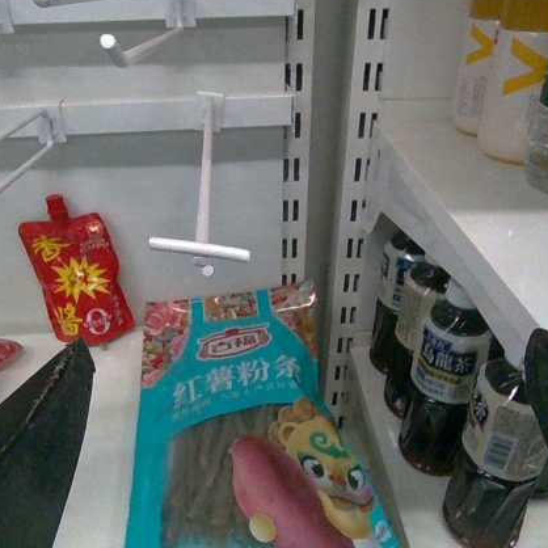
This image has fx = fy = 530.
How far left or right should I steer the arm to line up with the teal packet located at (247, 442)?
1.6 cm left
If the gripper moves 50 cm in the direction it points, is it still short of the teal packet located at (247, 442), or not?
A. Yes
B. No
B.
